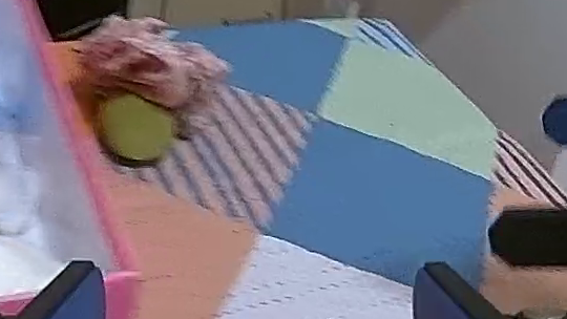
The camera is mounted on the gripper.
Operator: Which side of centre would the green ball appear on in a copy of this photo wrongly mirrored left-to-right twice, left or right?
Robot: left
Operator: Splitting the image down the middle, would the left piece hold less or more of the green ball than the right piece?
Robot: more
